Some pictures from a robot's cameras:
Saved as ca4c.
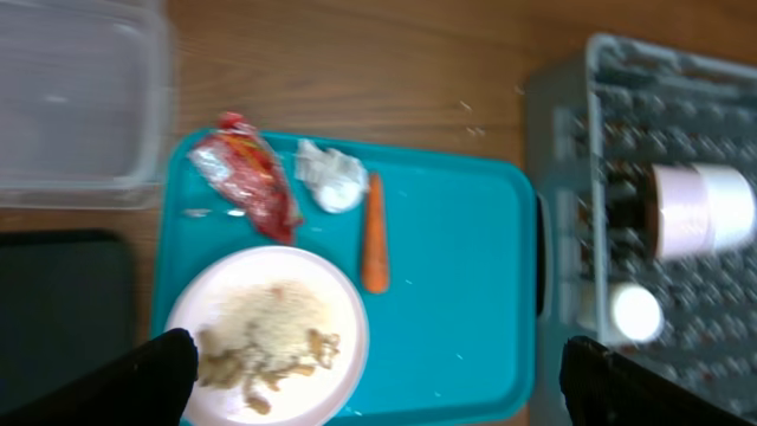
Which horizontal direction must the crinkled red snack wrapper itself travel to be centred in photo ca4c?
Right.

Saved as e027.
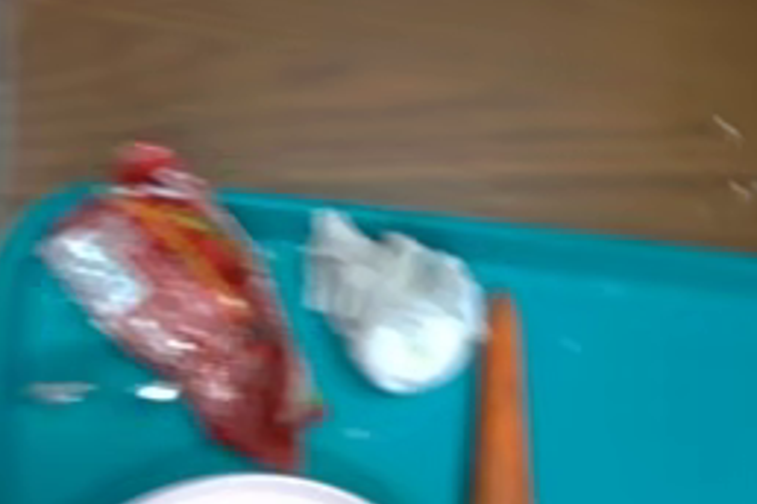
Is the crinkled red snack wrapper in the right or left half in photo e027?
Left.

